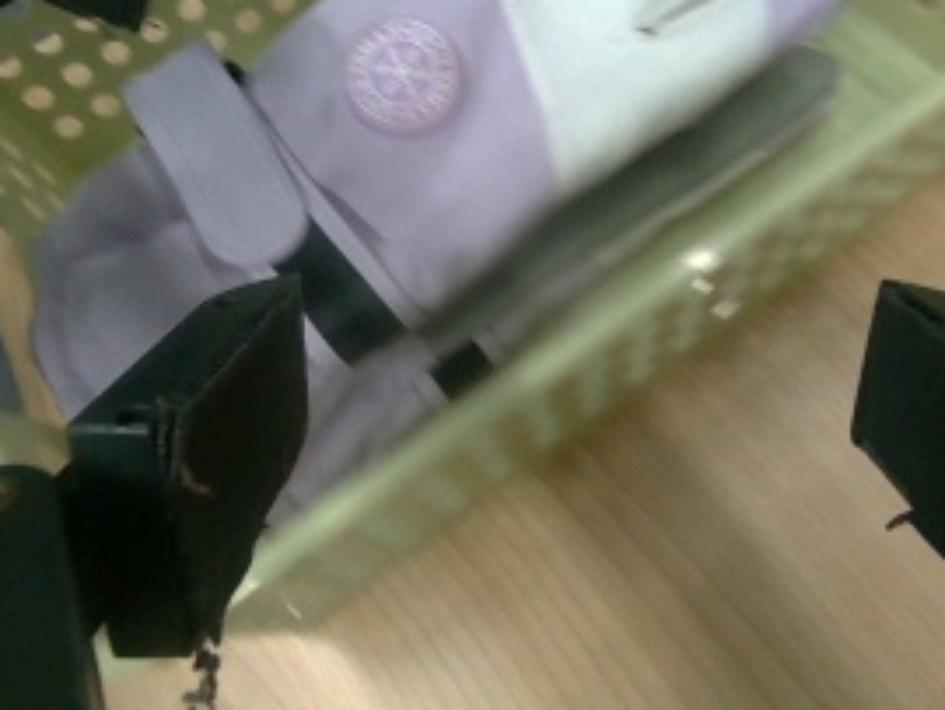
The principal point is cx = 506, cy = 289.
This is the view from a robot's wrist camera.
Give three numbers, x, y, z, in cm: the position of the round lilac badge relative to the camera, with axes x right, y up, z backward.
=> (-2.7, 5.9, -19.3)
